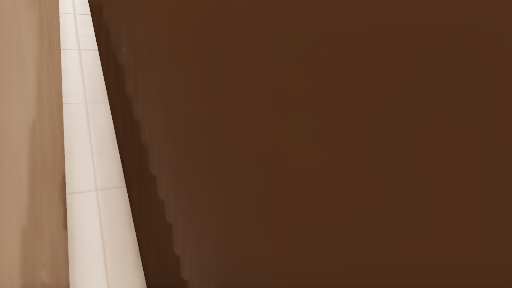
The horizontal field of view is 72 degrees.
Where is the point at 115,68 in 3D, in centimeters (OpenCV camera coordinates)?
(-26.0, -14.0, 65.6)

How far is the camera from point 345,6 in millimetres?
95

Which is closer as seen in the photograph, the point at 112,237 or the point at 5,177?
the point at 5,177

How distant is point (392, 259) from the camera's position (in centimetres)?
8.8

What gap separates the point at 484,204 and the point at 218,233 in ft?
0.52

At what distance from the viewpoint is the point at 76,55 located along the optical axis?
1033 millimetres

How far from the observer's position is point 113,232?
58.6cm

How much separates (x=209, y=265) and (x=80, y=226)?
17.44 inches

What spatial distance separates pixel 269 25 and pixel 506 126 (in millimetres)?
90

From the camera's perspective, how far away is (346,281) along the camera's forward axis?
10.4cm

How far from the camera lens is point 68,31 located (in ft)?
3.76

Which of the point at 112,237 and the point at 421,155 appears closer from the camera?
the point at 421,155

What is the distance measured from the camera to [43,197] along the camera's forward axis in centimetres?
30.1

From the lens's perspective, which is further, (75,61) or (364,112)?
(75,61)

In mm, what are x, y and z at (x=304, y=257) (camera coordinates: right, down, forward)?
(17, 40, 124)

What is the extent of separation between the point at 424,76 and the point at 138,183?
480 millimetres

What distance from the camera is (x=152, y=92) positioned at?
0.35 metres

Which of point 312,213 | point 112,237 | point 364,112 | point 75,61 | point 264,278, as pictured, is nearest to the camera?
point 364,112

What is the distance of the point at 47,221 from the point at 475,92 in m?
0.34

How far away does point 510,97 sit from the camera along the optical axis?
61mm

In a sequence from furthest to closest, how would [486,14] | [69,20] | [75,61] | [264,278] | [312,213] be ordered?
[69,20] → [75,61] → [264,278] → [312,213] → [486,14]

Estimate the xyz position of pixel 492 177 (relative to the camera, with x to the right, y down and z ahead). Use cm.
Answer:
(4.3, 0.6, 6.4)
